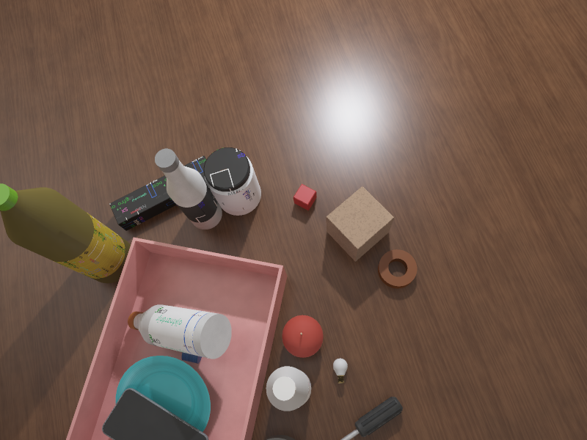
1. How much greater is the camera distance to the cube at column 304, row 196 than to the point at column 422, row 431? Roughly is fine. Spell it out.
Eleven centimetres
2. How far is the point at column 9, row 72 from me, looking through this camera? Roughly is fine. Spell it out.
One hundred three centimetres
3. Estimate the camera's range to the box at column 359, row 223. Roughly is fine. Spell it out.
Seventy-seven centimetres
